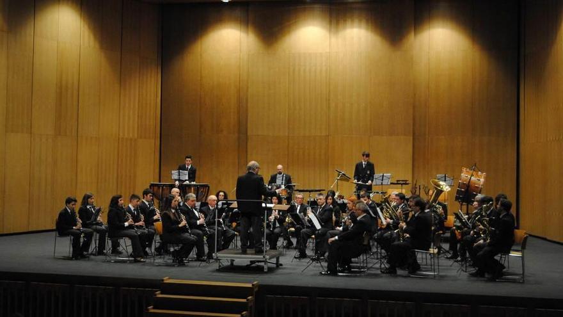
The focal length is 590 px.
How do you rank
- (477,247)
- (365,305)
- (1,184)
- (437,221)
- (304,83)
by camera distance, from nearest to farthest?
(365,305), (477,247), (437,221), (1,184), (304,83)

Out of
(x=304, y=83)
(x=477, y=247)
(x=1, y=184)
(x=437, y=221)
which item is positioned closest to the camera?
(x=477, y=247)

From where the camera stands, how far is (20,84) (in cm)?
1341

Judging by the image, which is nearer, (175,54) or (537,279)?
(537,279)

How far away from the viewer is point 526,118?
48.2 ft

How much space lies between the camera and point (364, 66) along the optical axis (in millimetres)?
15719

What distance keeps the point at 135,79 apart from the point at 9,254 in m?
7.03

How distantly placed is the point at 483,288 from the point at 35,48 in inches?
439

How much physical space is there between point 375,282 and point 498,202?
8.17 feet

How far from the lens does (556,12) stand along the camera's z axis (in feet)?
42.5

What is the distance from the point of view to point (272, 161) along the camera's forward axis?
16.1 meters

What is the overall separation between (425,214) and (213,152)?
343 inches

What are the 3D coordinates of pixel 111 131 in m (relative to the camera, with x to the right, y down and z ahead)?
(-4.48, -0.71, 15.51)

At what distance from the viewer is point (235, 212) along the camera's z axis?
953 centimetres

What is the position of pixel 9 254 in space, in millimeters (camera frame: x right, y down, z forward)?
(-4766, 1684, 10328)

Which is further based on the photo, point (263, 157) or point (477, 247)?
point (263, 157)

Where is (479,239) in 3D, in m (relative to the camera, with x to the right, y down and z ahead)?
(3.06, 1.25, 9.11)

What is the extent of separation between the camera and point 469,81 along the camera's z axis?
15.4 m

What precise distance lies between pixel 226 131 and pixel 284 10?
3.69 metres

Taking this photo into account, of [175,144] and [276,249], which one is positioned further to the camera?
[175,144]

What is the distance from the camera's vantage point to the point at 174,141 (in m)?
16.7

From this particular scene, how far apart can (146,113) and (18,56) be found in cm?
391

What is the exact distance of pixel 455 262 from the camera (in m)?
10.4
